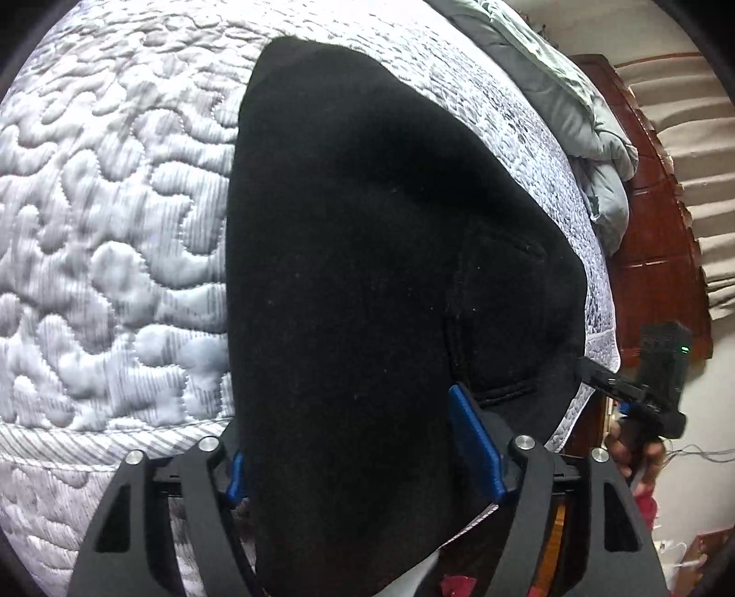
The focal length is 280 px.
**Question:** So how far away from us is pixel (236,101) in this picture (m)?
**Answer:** 0.105 meters

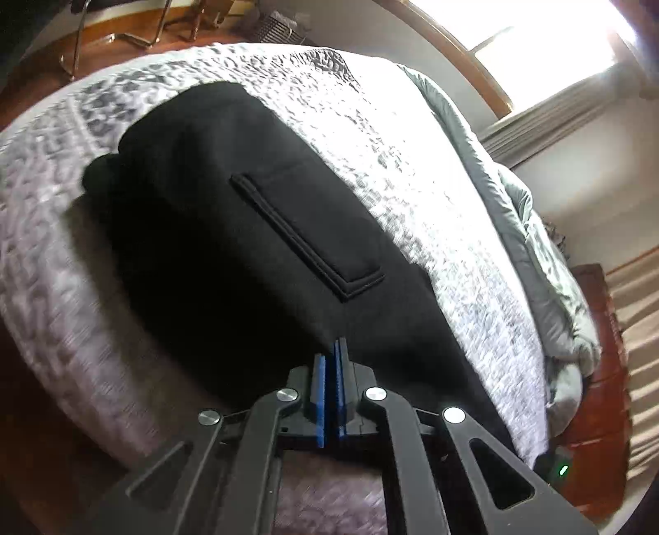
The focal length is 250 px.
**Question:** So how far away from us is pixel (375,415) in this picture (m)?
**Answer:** 0.072 meters

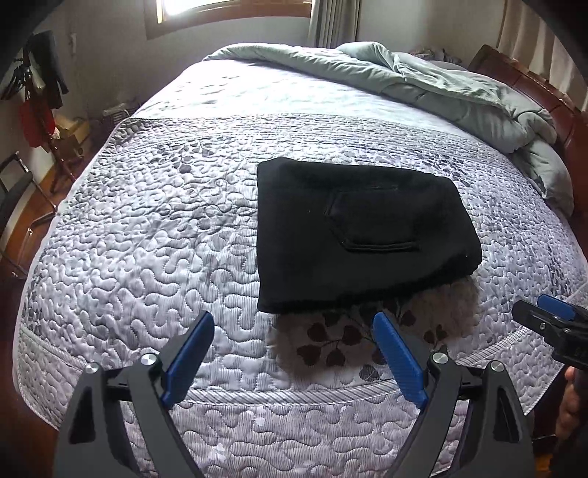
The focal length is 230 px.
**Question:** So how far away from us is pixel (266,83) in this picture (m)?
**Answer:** 0.729 meters

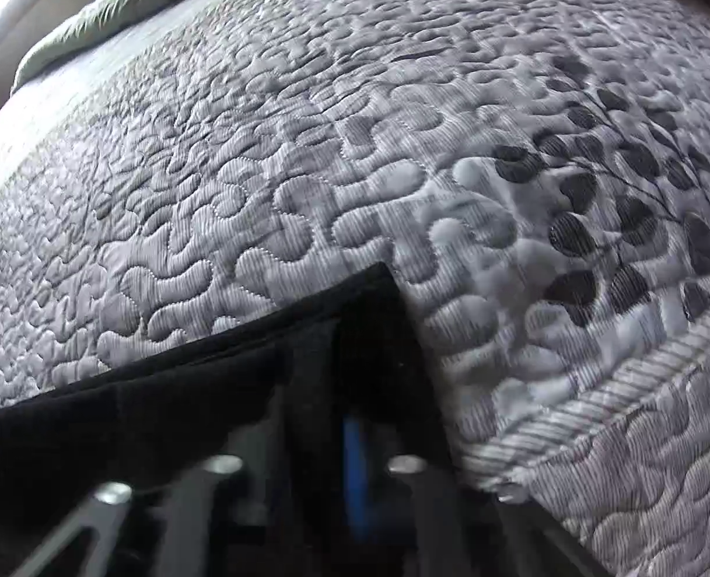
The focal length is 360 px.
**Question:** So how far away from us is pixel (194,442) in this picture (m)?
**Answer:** 0.127 meters

